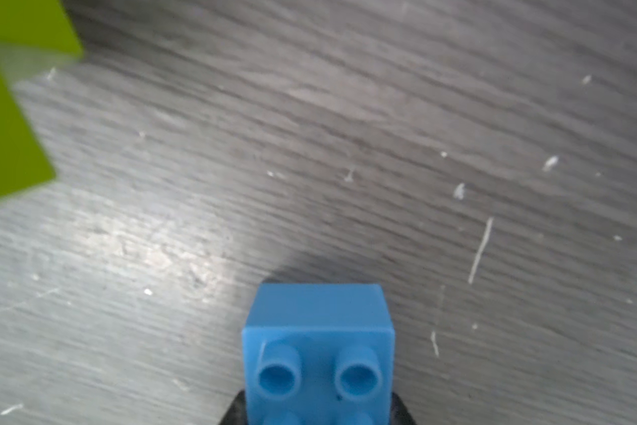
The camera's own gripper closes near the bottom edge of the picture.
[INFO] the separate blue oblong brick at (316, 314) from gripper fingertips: 4 centimeters
